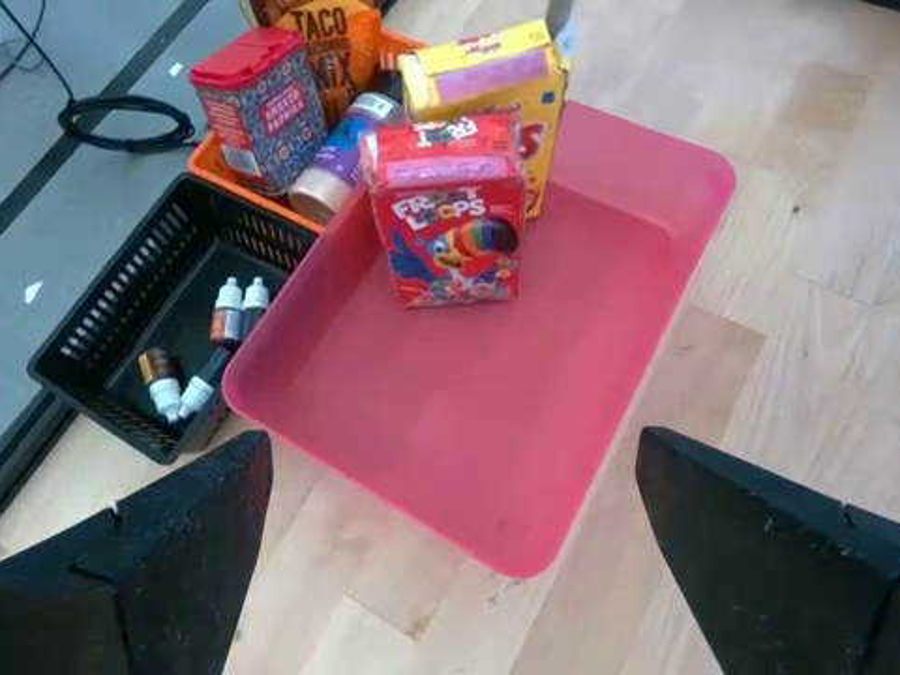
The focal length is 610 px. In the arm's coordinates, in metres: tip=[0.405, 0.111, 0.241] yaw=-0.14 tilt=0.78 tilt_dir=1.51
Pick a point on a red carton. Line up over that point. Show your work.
Red carton: at (445, 169)
Spot straight below the gripper: (448, 564)
Error right in the picture ≈ 0.004 m
Error up in the picture ≈ 0.157 m
Picture right, in the arm's axes = (cos(yaw), sin(yaw)) = (cos(-0.14), sin(-0.14)) = (0.990, -0.140)
Picture up, in the arm's axes = (-sin(yaw), cos(yaw)) = (0.140, 0.990)
Move = error right × picture right + error up × picture up = 0.004 × (0.990, -0.140) + 0.157 × (0.140, 0.990) = (0.026, 0.155) m
Target = tip + move = (0.405, 0.111) + (0.026, 0.155) = (0.431, 0.266) m
Distance to move = √(0.026² + 0.155²) = 0.157 m
Lined up before moving (within 0.02 m)? 0.157 ≥ 0.02, so no
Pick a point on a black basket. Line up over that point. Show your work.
Black basket: at (203, 242)
Spot straight below the gripper: (448, 564)
Error right in the picture ≈ -0.158 m
Error up in the picture ≈ 0.207 m
Picture right, in the arm's axes = (cos(yaw), sin(yaw)) = (cos(-0.14), sin(-0.14)) = (0.990, -0.140)
Picture up, in the arm's axes = (-sin(yaw), cos(yaw)) = (0.140, 0.990)
Move = error right × picture right + error up × picture up = -0.158 × (0.990, -0.140) + 0.207 × (0.140, 0.990) = (-0.127, 0.227) m
Target = tip + move = (0.405, 0.111) + (-0.127, 0.227) = (0.278, 0.338) m
Distance to move = √((-0.127)² + 0.227²) = 0.260 m
Lined up before moving (within 0.02 m)? 0.260 ≥ 0.02, so no
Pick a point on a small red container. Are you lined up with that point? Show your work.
Small red container: at (252, 81)
Spot straight below the gripper: (448, 564)
Error right in the picture ≈ -0.101 m
Error up in the picture ≈ 0.252 m
Picture right, in the arm's axes = (cos(yaw), sin(yaw)) = (cos(-0.14), sin(-0.14)) = (0.990, -0.140)
Picture up, in the arm's axes = (-sin(yaw), cos(yaw)) = (0.140, 0.990)
Move = error right × picture right + error up × picture up = -0.101 × (0.990, -0.140) + 0.252 × (0.140, 0.990) = (-0.065, 0.264) m
Target = tip + move = (0.405, 0.111) + (-0.065, 0.264) = (0.340, 0.375) m
Distance to move = √((-0.065)² + 0.264²) = 0.272 m
Lined up (within 0.02 m)? 0.272 ≥ 0.02, so no
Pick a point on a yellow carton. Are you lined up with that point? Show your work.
Yellow carton: at (497, 72)
Spot straight below the gripper: (448, 564)
Error right in the picture ≈ 0.032 m
Error up in the picture ≈ 0.212 m
Picture right, in the arm's axes = (cos(yaw), sin(yaw)) = (cos(-0.14), sin(-0.14)) = (0.990, -0.140)
Picture up, in the arm's axes = (-sin(yaw), cos(yaw)) = (0.140, 0.990)
Move = error right × picture right + error up × picture up = 0.032 × (0.990, -0.140) + 0.212 × (0.140, 0.990) = (0.061, 0.205) m
Target = tip + move = (0.405, 0.111) + (0.061, 0.205) = (0.466, 0.316) m
Distance to move = √(0.061² + 0.205²) = 0.214 m
Lined up (within 0.02 m)? 0.214 ≥ 0.02, so no
